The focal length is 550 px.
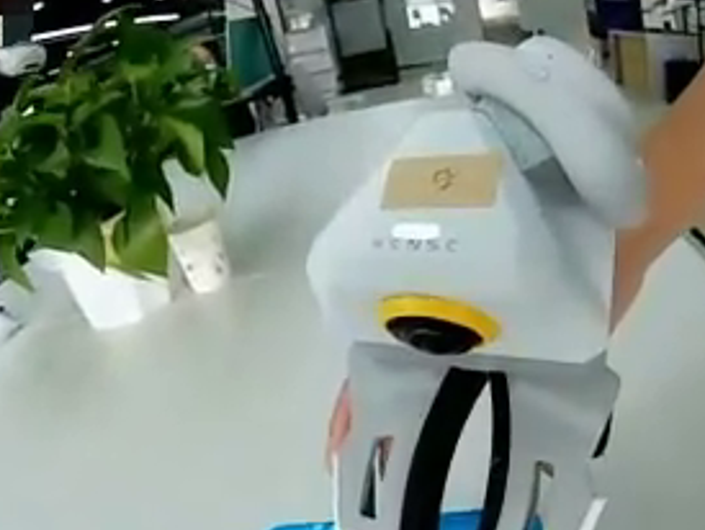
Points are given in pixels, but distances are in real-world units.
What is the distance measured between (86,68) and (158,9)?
4.83 metres

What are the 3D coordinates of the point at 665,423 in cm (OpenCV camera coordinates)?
(19.1, 8.9, 28.1)

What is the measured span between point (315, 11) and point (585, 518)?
21.043 feet

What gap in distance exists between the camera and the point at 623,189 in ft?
0.36

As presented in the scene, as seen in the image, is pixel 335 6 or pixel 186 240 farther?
pixel 335 6

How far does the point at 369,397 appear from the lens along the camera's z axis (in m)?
0.17

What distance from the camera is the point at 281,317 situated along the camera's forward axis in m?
0.52

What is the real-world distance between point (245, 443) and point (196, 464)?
0.04m

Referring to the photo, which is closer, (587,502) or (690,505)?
(587,502)

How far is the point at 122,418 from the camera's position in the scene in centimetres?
42.6

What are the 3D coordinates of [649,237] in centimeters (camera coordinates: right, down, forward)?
(11.0, -1.5, 18.2)

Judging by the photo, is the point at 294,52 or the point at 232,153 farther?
the point at 294,52

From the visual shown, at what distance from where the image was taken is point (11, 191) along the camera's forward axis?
1.540 ft

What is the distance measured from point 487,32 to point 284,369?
235.48 inches

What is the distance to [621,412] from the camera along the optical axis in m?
0.30

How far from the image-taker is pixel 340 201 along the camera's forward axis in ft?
2.67

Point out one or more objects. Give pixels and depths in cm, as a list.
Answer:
- potted plant [91,150]: 44.7 cm

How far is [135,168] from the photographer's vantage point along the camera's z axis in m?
0.51
